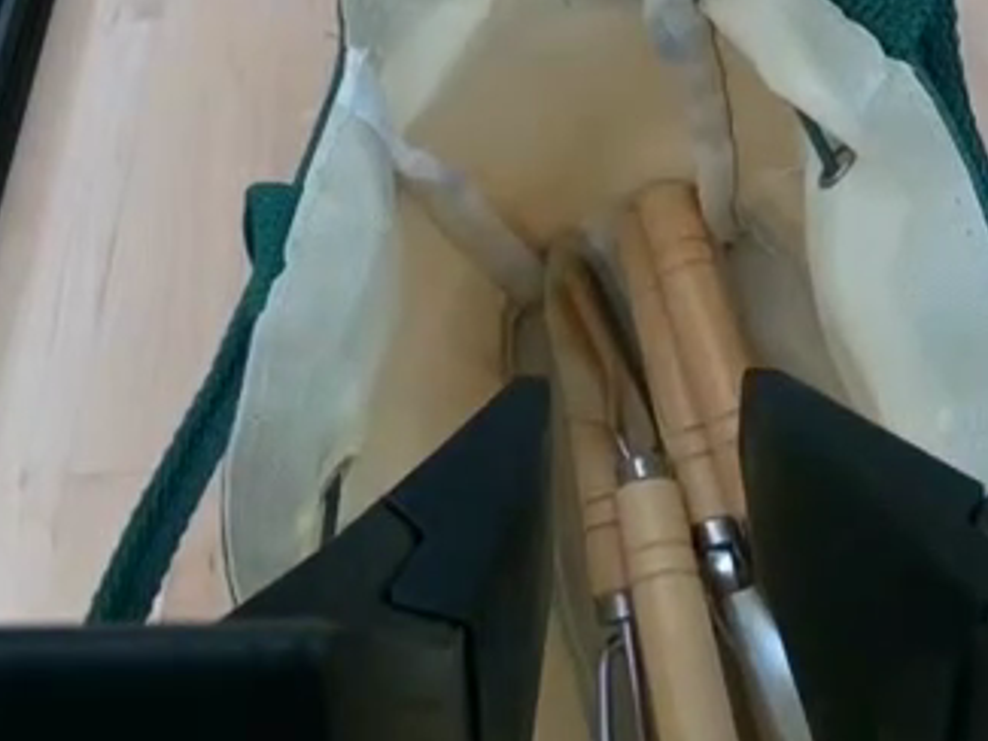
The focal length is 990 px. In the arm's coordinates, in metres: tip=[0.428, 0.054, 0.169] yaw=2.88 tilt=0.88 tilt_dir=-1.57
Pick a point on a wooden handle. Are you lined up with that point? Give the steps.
Wooden handle: at (664, 575)
Where the gripper would land if it went straight down: (787, 604)
Gap right in the picture ~ -0.027 m
Gap up in the picture ~ 0.004 m
Picture right, in the arm's axes = (cos(yaw), sin(yaw)) = (cos(2.88), sin(2.88)) = (-0.966, 0.259)
Picture up, in the arm's axes = (-sin(yaw), cos(yaw)) = (-0.259, -0.966)
Move = gap right * picture right + gap up * picture up = -0.027 * (-0.966, 0.259) + 0.004 * (-0.259, -0.966) = (0.025, -0.011) m
Target = tip + move = (0.428, 0.054) + (0.025, -0.011) = (0.453, 0.043) m
Length of the move = sqrt(0.025**2 + (-0.011)**2) = 0.027 m
Lined up (within 0.02 m)? 0.027 >= 0.02, so no
